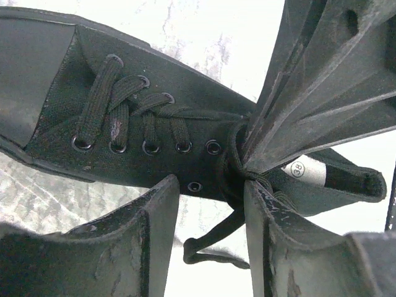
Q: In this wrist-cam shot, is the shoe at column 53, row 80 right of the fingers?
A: No
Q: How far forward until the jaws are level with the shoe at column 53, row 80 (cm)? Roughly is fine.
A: 2 cm
